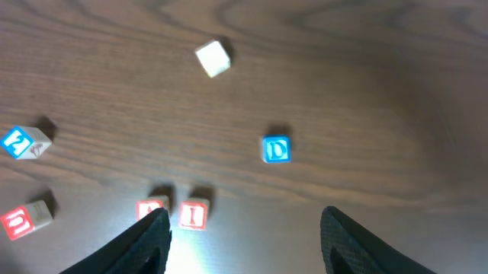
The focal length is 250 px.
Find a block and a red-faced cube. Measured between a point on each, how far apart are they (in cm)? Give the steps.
Block: at (29, 217), depth ≈ 28.8 cm
Red-faced cube: at (194, 209), depth ≈ 29.2 cm
Offset in the image plane ≈ 19.4 cm
Depth offset = 29.2 − 28.8 = 0.4 cm
Straight-line distance = √(offset in the image plane² + depth offset²) = √(19.4² + 0.4²) = 19.4 cm
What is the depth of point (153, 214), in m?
0.09
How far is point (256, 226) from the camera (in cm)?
32.2
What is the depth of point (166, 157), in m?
0.33
